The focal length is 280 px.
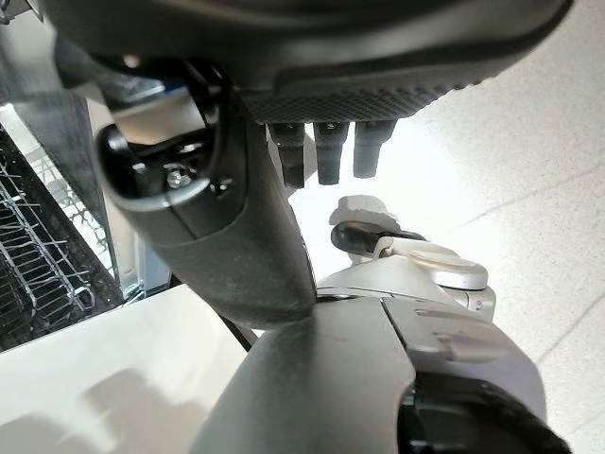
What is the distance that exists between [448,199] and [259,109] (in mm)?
620

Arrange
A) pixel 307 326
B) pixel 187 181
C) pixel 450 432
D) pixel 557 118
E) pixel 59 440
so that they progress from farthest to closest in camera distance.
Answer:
pixel 557 118 > pixel 59 440 > pixel 307 326 > pixel 450 432 > pixel 187 181

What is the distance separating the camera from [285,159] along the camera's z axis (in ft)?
0.489

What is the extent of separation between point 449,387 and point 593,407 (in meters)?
0.761

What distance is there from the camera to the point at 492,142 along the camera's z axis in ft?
1.877

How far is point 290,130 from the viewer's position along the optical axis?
12.1 centimetres

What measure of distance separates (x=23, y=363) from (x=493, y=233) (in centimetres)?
79.0

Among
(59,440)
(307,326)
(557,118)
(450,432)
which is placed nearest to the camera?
(450,432)

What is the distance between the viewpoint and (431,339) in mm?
89

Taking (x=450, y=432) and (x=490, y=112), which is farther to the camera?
(x=490, y=112)

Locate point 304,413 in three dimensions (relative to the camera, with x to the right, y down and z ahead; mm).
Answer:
(1, 43, 69)

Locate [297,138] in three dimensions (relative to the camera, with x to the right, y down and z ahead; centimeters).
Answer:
(-0.2, -4.5, 13.2)

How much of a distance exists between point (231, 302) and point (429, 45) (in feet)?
0.226

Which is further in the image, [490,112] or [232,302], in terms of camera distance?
[490,112]

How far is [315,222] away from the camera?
71.4 cm

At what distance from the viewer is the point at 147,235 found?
5.5 cm

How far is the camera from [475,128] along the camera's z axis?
584mm

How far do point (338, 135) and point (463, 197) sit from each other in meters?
0.544

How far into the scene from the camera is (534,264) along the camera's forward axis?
559 mm

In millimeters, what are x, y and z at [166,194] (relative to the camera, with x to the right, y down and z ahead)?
(-23, -7, 48)

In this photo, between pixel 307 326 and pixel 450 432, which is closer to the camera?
pixel 450 432

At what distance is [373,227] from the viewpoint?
0.646 metres
